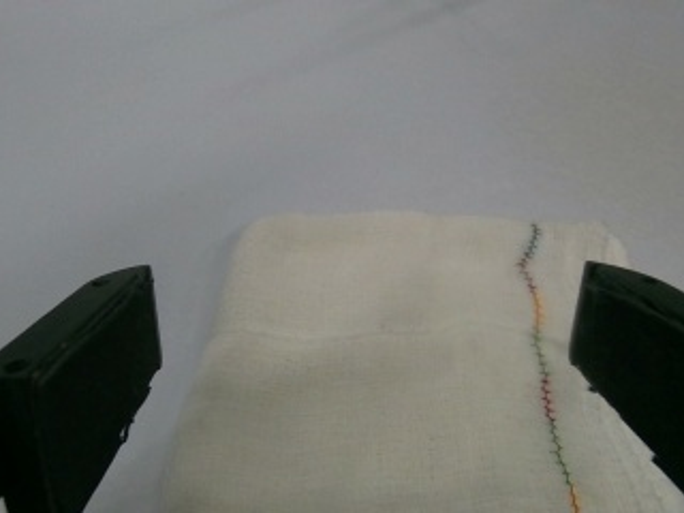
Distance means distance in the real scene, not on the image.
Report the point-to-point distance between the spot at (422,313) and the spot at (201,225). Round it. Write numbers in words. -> nine centimetres
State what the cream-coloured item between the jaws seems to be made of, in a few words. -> Thin woven fabric, probably cotton
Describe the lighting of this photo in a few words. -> Dim, soft and slightly grey
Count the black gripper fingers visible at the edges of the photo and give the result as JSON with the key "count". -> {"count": 2}
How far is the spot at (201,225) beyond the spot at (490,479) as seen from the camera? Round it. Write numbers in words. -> four centimetres
